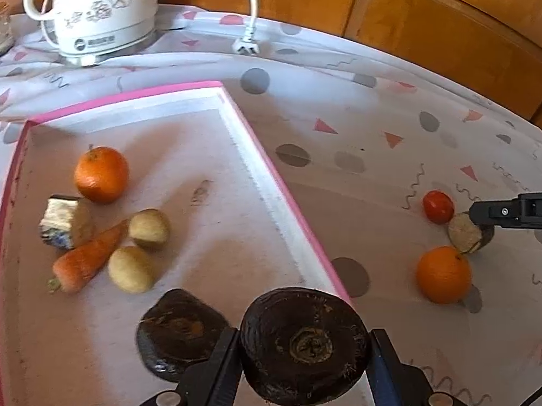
Prompt: Which appears later when sweeping across the photo from right to left, the carrot or the dark round fruit located at (304, 341)?
Response: The carrot

Prompt: Were the two exactly the same model, which would appear bigger in this gripper's view, the carrot or the dark round fruit located at (304, 341)?
Response: The dark round fruit

Prompt: If someone looked at this image through the back of the sheet, on which side of the small yellow fruit located at (132, 271) would they see the dark round fruit located at (304, 341), left or right?
Response: Left

Prompt: If pixel size alone were used to judge real size, would that method overestimate or underestimate the dark round fruit located at (304, 341) relative to the carrot?
Response: Overestimate

Prompt: In top-left-origin pixel coordinates, would checking whether the y of the carrot is below the y of the dark round fruit located at (304, 341) numerically return true?
Response: Yes

